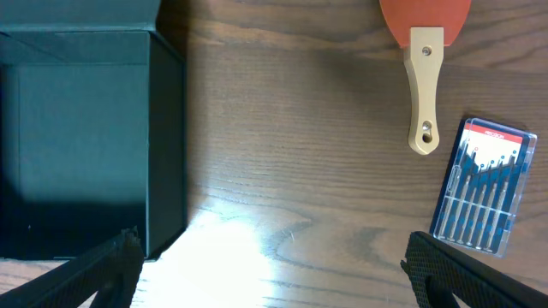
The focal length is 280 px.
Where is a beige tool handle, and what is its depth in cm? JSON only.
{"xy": [423, 52], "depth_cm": 27.8}
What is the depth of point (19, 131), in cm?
29.2
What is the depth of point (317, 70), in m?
0.29
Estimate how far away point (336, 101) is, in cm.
29.4
